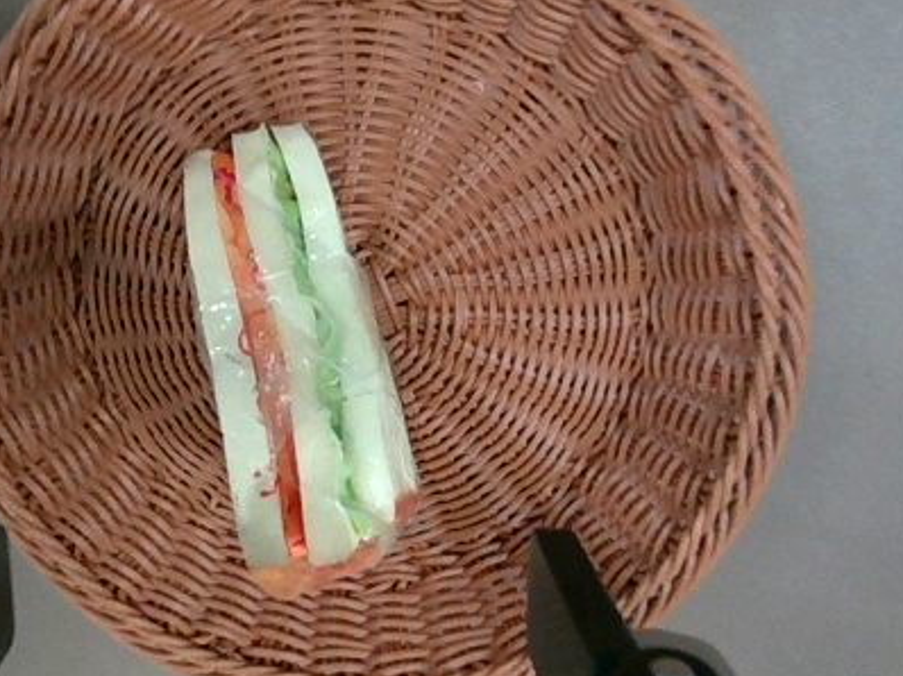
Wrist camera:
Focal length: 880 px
If the camera swivels sideways, in which direction, left or right, does the sandwich get centred before it is lost?
Left
Would cropping away the left half of this picture keep the sandwich in view?
No
